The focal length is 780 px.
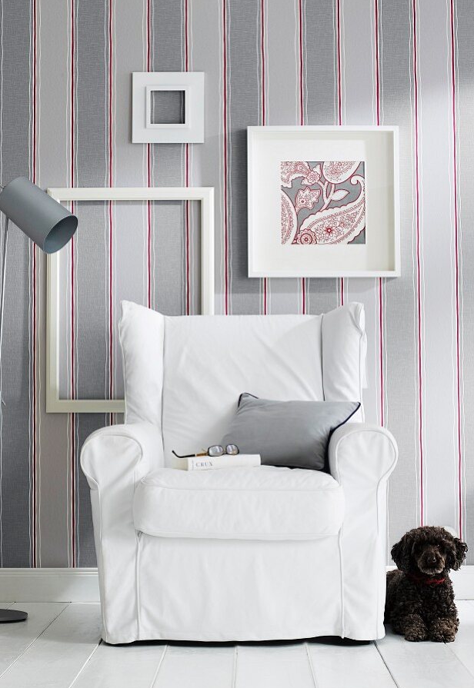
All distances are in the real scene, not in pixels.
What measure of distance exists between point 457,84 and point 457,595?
1905mm

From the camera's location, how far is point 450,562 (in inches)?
89.2

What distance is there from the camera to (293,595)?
2.14m

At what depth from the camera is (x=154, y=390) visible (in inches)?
105

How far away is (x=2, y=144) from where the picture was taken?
9.64ft

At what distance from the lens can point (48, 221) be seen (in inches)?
95.5

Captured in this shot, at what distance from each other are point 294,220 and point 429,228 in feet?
1.68

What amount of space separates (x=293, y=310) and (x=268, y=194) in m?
0.45

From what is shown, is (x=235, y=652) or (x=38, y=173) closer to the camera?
(x=235, y=652)

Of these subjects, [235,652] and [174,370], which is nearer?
[235,652]

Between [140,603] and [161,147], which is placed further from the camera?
[161,147]

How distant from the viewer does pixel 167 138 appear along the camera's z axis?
2.93 meters

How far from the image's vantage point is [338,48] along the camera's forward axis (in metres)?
2.98

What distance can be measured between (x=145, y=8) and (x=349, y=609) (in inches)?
89.6

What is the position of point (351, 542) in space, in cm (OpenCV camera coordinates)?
(32, 55, 216)

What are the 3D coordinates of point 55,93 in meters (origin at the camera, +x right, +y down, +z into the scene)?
(-0.69, -0.95, 2.95)

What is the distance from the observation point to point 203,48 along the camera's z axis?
297 cm

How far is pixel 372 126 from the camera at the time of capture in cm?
296

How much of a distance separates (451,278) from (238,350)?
0.87 metres

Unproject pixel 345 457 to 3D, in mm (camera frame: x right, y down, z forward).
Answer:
(305, 319, 2175)

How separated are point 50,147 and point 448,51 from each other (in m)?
1.55
